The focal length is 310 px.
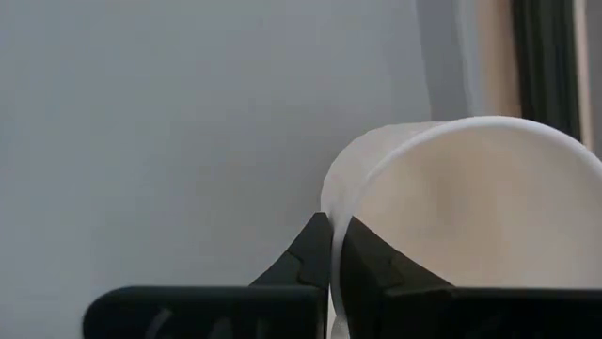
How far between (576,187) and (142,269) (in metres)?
0.207

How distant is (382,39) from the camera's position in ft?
0.565

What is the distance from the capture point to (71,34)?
0.531ft

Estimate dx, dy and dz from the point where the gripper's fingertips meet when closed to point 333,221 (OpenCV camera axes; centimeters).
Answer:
(-0.1, -0.3, -1.6)

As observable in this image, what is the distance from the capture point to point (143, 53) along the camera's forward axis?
0.166 meters

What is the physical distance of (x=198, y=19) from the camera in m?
0.166

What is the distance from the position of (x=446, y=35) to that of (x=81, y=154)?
21.8 cm

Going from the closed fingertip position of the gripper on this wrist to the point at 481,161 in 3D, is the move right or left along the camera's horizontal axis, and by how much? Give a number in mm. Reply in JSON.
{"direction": "right", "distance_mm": 62}

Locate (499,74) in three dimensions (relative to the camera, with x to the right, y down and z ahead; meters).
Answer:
(0.117, -0.057, 0.179)

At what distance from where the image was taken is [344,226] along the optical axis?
0.083 meters

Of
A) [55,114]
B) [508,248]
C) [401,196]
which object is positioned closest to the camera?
[508,248]

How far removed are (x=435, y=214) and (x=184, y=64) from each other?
0.152 m

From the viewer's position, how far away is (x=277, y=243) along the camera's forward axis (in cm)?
18.1

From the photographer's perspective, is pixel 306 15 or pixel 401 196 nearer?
pixel 401 196

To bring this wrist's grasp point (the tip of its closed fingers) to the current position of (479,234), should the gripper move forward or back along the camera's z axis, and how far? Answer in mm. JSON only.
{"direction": "forward", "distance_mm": 20}

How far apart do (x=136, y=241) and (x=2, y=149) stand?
87 mm

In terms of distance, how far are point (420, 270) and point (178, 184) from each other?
14.7 cm

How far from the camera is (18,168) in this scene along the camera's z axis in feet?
0.549

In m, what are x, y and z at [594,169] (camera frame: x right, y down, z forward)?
(0.088, 0.000, 0.090)

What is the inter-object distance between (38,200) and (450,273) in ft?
0.715

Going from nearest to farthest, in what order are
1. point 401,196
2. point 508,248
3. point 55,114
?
point 508,248 < point 401,196 < point 55,114

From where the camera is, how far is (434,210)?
0.142m

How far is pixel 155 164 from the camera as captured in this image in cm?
17.2

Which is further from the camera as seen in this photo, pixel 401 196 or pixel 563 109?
pixel 563 109

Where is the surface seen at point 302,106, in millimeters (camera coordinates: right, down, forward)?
(0, -37, 174)

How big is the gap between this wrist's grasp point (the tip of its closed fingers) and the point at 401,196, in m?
0.053
